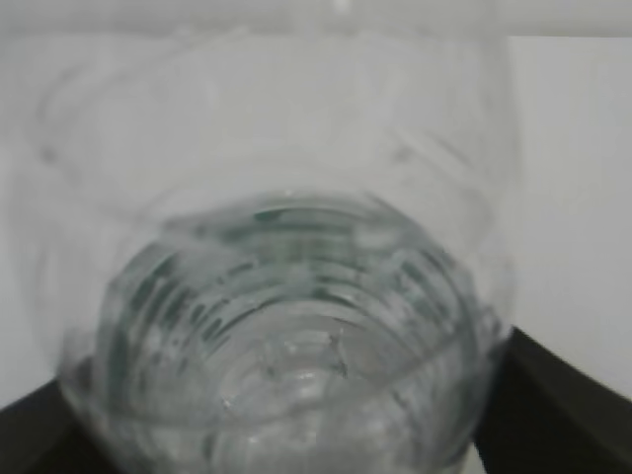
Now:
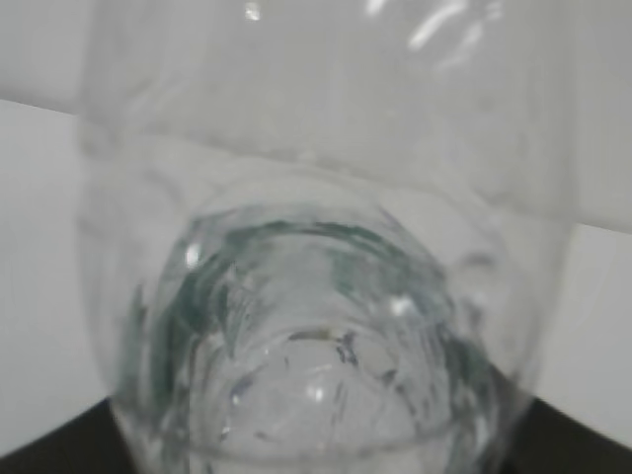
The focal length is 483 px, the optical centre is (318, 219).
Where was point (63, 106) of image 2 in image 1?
out of view
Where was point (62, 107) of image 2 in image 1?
out of view
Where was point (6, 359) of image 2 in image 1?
out of view
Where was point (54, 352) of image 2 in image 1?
out of view
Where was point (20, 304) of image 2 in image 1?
out of view
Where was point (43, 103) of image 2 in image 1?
out of view
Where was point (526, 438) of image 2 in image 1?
on the gripper
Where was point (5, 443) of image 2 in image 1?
out of view
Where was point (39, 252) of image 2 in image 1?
out of view
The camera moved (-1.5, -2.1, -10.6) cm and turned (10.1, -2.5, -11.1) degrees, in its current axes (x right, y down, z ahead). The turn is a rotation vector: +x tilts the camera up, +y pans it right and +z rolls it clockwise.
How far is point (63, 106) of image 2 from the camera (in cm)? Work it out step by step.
In image 1: out of view, so can't triangulate
Depth by eye ≈ 54.9 cm
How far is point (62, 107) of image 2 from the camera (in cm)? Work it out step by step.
In image 1: out of view, so can't triangulate
Depth by eye ≈ 55.1 cm
